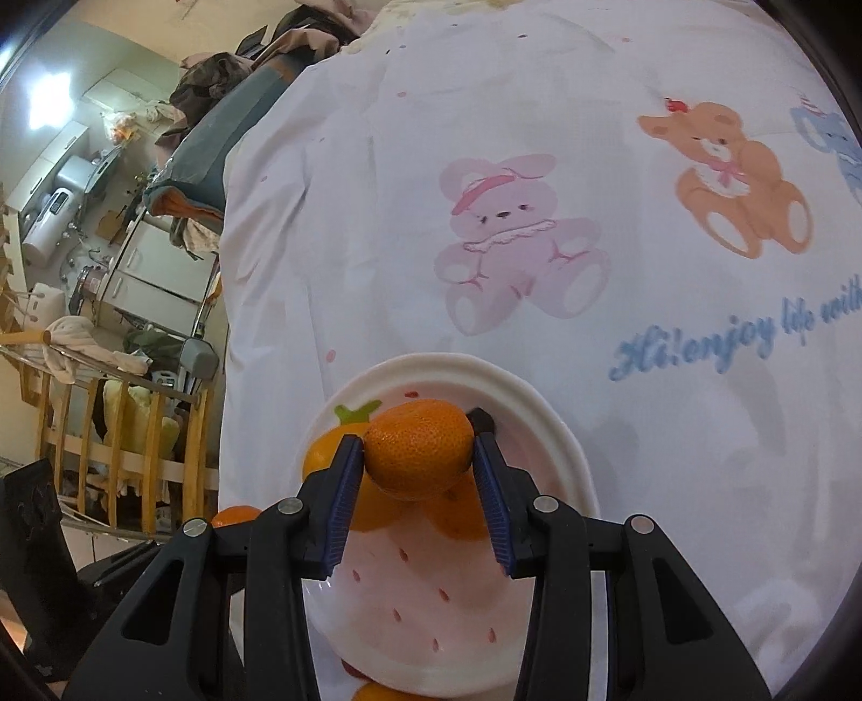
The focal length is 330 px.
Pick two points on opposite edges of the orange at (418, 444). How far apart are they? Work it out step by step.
True size ≈ 3.9 cm
Opposite edges: (418, 399), (418, 500)
Size in pixels = 500 - 399 = 101 px
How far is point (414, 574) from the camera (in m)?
0.17
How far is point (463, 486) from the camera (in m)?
0.14
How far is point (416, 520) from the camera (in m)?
0.18
